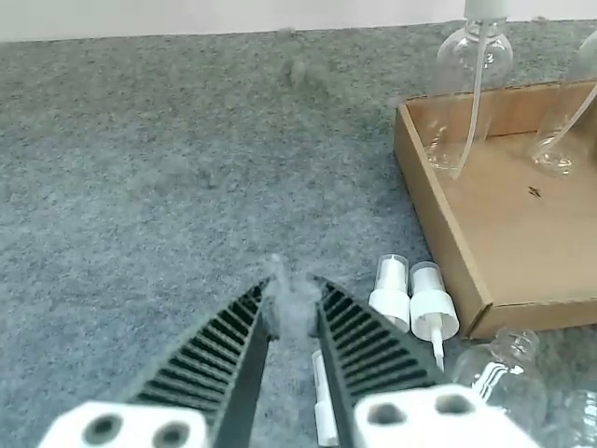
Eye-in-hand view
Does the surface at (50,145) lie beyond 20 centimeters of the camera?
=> yes
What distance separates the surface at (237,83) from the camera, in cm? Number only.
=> 37.1
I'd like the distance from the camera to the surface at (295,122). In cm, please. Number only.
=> 33.7
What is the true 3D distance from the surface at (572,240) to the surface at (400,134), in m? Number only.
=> 0.123
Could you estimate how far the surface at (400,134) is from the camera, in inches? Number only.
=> 11.2
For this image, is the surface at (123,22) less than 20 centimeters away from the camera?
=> no
